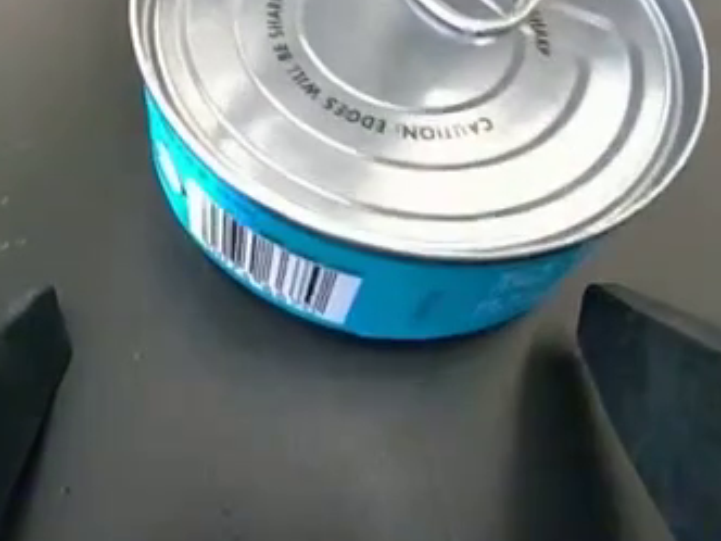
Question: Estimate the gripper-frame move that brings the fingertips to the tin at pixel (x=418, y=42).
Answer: 12 mm to the right; 42 mm up; 0 mm forward

